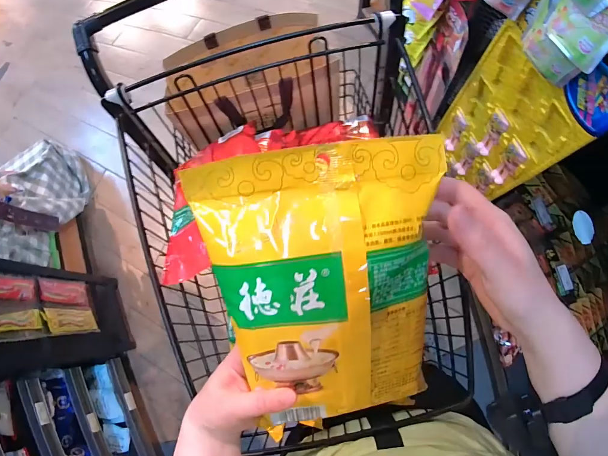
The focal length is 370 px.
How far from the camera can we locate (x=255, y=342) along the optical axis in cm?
25.8

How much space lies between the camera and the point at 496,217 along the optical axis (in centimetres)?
23.3

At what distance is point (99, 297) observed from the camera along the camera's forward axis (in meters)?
1.32

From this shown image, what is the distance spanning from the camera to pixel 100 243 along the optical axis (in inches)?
57.95

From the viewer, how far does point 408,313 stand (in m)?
0.26

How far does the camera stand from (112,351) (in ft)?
4.08

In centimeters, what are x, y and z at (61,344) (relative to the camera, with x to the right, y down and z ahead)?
(-84.0, 40.9, 103.7)

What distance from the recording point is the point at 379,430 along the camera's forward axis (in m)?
0.42

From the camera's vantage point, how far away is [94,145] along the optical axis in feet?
5.22

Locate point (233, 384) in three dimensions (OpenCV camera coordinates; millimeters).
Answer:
(-58, 133, 287)

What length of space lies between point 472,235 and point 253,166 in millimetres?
141

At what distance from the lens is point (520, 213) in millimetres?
971

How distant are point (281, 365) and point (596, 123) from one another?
54.8cm

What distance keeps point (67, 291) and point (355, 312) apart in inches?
44.99

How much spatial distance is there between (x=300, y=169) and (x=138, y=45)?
7.449 ft

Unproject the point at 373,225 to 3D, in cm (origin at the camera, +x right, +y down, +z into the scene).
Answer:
(4.5, -0.2, 23.2)

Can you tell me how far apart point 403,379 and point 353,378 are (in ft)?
0.17
